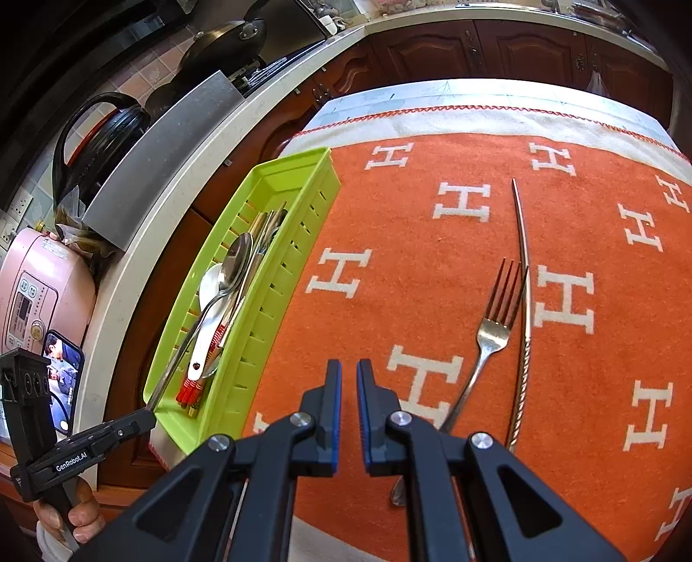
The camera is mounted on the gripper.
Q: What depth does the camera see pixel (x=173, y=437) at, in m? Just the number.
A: 0.157
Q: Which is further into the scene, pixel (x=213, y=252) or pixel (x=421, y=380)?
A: pixel (x=213, y=252)
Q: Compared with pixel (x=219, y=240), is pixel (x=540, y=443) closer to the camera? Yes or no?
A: Yes.
